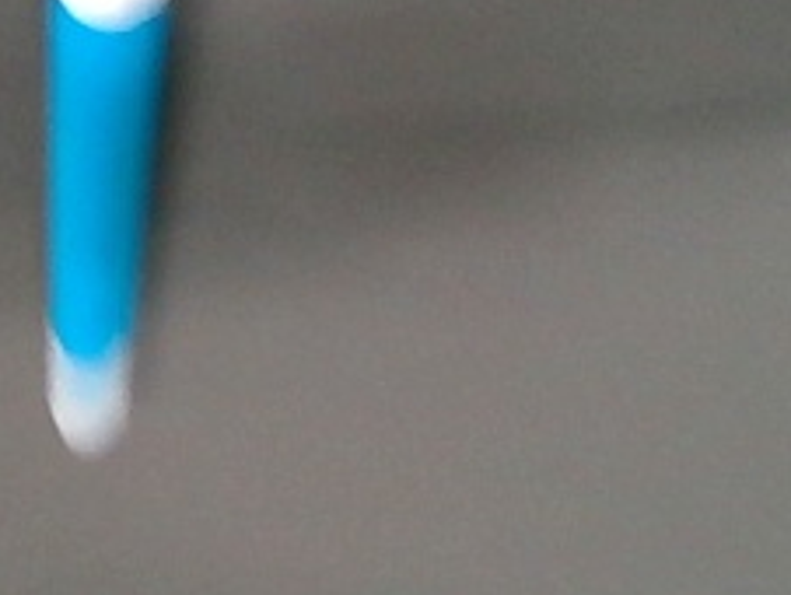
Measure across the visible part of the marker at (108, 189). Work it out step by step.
Physical size ≈ 1.7 cm
Edge pixels: (47, 189), (152, 189)
Apparent size = 152 − 47 = 105 px
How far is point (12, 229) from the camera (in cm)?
24.6
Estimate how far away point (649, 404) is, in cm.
25.4
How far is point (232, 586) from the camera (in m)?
0.358
